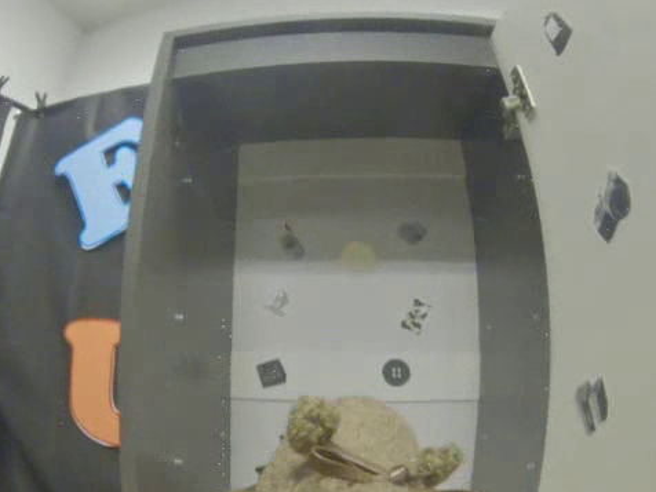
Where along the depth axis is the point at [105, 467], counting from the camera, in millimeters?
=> Looks like 696 millimeters.
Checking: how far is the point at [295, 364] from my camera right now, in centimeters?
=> I'd say 58.6 centimeters.
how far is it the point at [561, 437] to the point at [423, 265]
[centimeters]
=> My estimate is 37.2 centimeters.
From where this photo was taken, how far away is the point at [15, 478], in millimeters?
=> Approximately 687 millimeters.
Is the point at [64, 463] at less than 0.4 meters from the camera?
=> Nope
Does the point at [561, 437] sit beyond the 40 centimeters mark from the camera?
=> Nope
